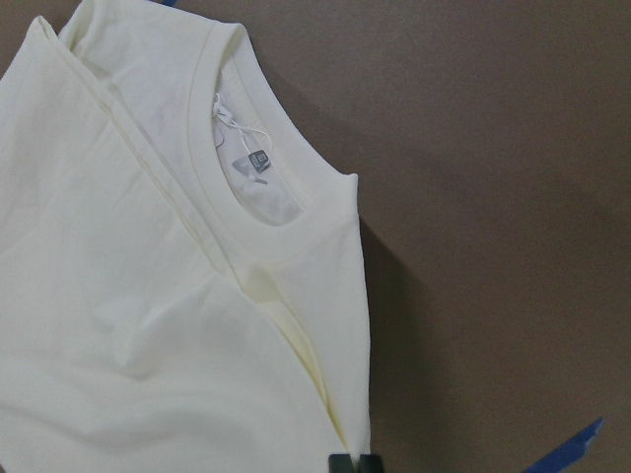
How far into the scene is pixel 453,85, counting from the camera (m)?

Pixel 453,85 sits about 0.275 metres away.

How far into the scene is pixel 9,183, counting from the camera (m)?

Pixel 9,183 sits about 0.355 metres away.

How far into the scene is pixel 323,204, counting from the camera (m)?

Pixel 323,204 sits about 0.241 metres away.

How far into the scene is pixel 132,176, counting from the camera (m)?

Pixel 132,176 sits about 0.313 metres away.

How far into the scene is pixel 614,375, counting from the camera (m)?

Pixel 614,375 sits about 0.235 metres away.

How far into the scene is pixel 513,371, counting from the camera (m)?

Pixel 513,371 sits about 0.251 metres away.

